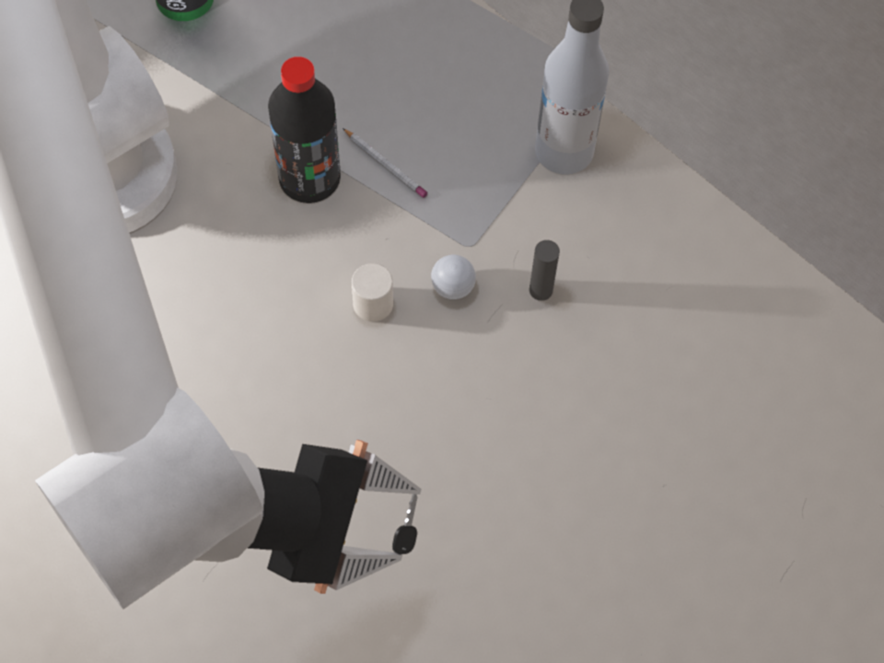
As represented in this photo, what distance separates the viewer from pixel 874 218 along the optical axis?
2.40m

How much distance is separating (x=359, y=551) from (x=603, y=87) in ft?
1.64

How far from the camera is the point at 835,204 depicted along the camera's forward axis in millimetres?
2411

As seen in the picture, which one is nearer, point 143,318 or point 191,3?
point 143,318

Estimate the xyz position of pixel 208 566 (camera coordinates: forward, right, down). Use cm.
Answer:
(140.7, -20.7, 20.9)

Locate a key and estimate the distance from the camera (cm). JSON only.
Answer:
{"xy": [406, 531], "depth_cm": 130.9}

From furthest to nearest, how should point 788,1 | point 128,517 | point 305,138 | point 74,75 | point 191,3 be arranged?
point 788,1, point 191,3, point 305,138, point 74,75, point 128,517

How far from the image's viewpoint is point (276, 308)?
152.0 cm

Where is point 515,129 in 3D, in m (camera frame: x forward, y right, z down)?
(1.612, 0.075, -0.206)

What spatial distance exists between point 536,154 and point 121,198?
1.357 ft

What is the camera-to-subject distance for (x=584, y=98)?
1.47 metres

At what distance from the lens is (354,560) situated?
1259 millimetres

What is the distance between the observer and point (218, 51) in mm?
1648

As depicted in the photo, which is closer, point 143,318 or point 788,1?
point 143,318

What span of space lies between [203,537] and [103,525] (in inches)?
2.82

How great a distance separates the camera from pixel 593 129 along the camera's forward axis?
1.53 m

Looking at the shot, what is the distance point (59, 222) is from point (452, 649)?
52.7cm

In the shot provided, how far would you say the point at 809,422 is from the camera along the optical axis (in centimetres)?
147.7

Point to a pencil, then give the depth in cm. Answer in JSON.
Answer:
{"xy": [387, 164], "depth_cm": 158.3}
